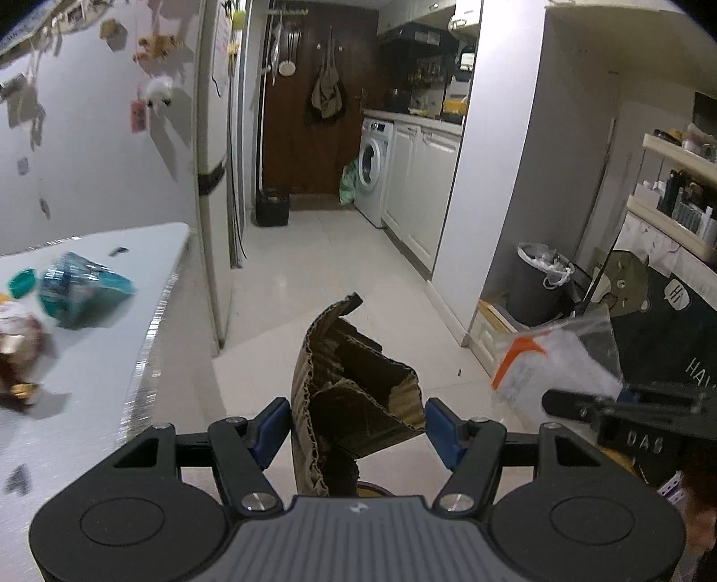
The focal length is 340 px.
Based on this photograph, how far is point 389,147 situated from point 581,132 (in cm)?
146.5

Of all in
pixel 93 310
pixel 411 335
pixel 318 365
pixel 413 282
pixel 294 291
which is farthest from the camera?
pixel 413 282

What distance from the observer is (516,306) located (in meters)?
1.212

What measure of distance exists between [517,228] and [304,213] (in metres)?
1.949

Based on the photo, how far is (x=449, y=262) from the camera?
5.105 feet

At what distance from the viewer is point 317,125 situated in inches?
101.48

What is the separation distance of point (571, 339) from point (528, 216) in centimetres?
115.7

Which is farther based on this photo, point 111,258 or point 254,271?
point 254,271

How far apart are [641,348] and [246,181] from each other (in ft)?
8.812

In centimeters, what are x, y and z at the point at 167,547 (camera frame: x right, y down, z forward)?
(-3.3, 3.8, 4.2)

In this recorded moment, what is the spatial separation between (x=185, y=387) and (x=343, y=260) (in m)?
1.740

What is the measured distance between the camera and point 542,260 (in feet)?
3.593

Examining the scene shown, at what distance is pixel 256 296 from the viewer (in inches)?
63.83

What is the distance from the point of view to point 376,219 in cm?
248.4

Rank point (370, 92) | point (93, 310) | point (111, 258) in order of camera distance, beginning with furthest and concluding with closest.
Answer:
1. point (370, 92)
2. point (111, 258)
3. point (93, 310)

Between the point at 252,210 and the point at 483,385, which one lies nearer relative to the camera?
the point at 483,385

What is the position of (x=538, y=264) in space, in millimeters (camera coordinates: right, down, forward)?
(645, -226, 1061)

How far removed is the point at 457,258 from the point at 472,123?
63.3 centimetres

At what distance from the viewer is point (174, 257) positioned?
35.5cm

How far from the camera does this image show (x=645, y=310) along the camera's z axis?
67.8 centimetres

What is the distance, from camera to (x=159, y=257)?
1.154 ft

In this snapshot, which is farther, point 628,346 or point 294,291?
point 294,291

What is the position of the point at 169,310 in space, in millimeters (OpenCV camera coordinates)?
(-196, -18, 310)
